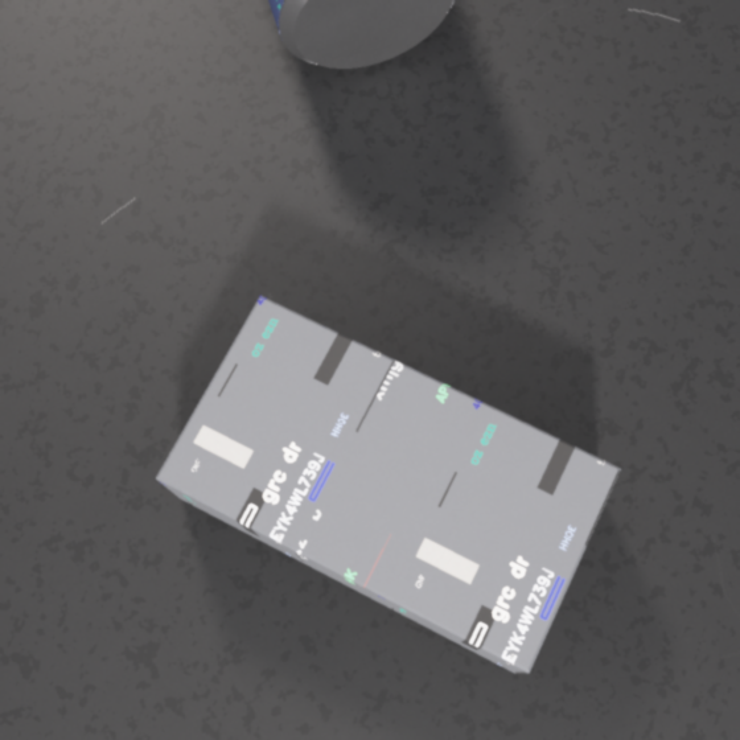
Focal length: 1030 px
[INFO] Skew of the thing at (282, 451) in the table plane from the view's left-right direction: 27°
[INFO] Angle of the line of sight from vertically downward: 17°
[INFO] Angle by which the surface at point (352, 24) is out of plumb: 0°
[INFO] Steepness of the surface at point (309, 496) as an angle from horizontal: 0°
